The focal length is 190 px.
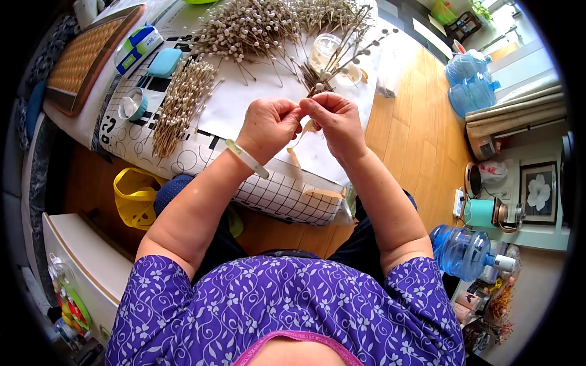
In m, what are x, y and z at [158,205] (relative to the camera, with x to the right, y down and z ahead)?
(-0.224, 0.044, 0.261)

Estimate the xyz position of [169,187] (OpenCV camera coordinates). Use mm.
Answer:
(-206, 12, 274)

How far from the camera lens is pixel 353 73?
380 mm

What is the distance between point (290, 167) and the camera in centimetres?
35.1

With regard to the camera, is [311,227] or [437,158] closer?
[311,227]

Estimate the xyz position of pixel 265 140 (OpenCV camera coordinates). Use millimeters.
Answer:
(-30, -49, 228)

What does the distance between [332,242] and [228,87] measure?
706 millimetres

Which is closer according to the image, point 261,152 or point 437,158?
point 261,152

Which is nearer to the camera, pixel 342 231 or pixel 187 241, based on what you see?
pixel 187 241

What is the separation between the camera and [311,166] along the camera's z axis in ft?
1.178

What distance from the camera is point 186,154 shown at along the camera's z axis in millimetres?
323

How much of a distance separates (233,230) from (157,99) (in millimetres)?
562

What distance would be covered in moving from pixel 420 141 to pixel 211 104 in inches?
40.66

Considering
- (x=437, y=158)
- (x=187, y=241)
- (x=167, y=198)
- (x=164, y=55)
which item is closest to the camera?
(x=187, y=241)

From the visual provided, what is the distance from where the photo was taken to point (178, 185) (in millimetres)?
281

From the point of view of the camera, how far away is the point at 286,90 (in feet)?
1.164

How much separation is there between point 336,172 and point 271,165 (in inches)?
5.07

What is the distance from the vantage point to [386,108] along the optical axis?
835 mm

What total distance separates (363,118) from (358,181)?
0.195 meters

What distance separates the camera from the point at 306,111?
24.8 cm

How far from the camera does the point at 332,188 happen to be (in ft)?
1.204

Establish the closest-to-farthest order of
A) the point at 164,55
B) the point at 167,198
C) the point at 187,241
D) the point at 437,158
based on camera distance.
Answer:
the point at 187,241
the point at 167,198
the point at 164,55
the point at 437,158

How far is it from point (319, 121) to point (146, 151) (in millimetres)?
358
